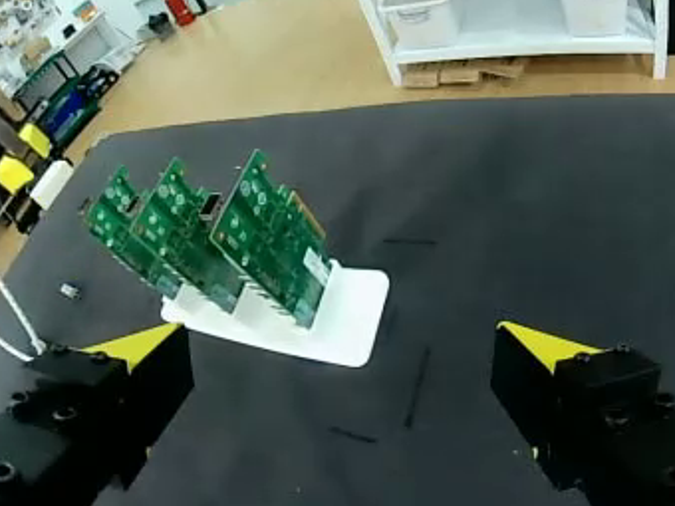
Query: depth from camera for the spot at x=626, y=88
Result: Maybe 117.5 cm.
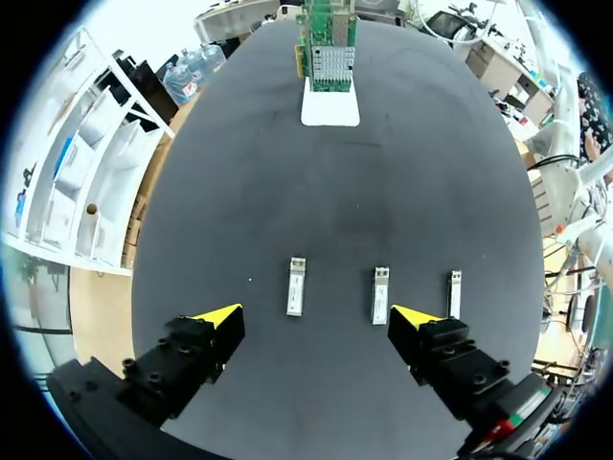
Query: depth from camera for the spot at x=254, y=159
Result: Maybe 23.5 cm.
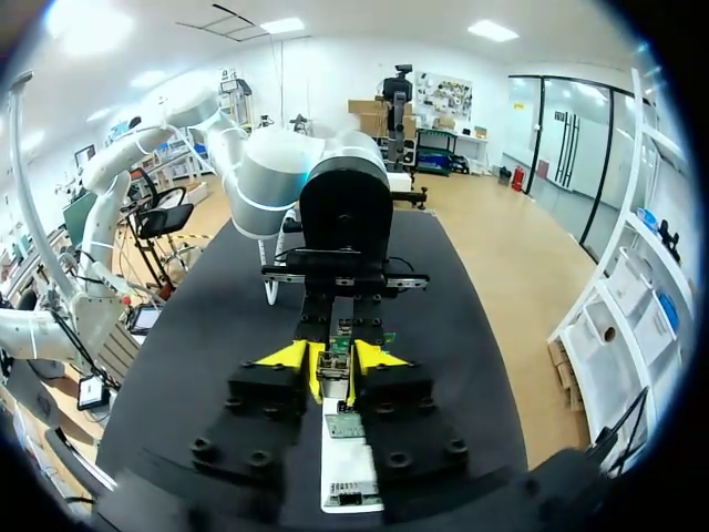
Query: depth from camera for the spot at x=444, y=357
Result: Maybe 32.7 cm.
